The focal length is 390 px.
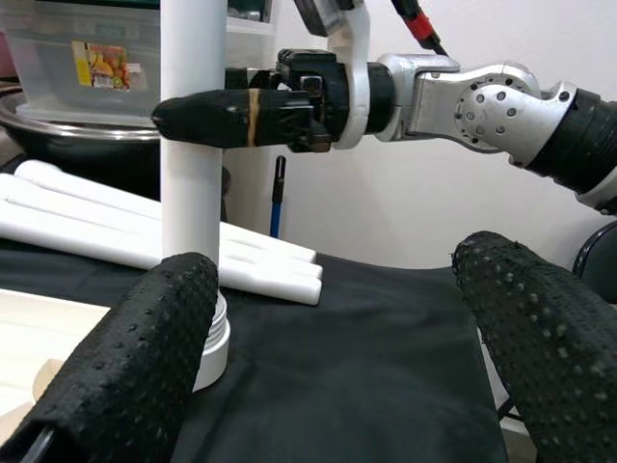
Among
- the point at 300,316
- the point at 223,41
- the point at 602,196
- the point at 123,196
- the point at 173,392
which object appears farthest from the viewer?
the point at 123,196

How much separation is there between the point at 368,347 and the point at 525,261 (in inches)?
11.46

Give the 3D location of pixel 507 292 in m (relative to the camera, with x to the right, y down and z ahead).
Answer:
(0.040, 0.014, 0.079)

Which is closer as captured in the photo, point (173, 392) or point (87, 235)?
point (173, 392)

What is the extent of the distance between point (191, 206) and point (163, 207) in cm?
2.0

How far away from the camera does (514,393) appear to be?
0.076 meters

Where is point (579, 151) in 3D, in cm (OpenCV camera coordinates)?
(17.1, -4.7, 24.5)

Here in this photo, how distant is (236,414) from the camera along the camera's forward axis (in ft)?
0.897

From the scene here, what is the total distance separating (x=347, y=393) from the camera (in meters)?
0.303

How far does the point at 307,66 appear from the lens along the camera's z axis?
9.19 inches

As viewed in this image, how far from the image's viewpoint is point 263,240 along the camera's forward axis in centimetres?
45.9

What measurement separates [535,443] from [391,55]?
0.243 meters

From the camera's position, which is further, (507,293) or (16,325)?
(16,325)

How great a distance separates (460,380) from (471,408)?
2.9cm

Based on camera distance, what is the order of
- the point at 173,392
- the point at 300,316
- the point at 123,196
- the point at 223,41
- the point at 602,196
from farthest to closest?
the point at 123,196, the point at 300,316, the point at 602,196, the point at 223,41, the point at 173,392

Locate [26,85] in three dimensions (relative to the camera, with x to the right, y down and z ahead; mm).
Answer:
(-418, -207, 576)

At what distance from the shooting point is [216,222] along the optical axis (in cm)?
25.5

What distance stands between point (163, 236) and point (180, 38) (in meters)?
0.119

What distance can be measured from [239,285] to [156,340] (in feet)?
1.129

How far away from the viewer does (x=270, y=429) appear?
0.872ft

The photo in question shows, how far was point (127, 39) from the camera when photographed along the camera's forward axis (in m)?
0.529

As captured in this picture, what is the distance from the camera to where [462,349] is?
367 mm

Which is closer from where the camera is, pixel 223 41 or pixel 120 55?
pixel 223 41
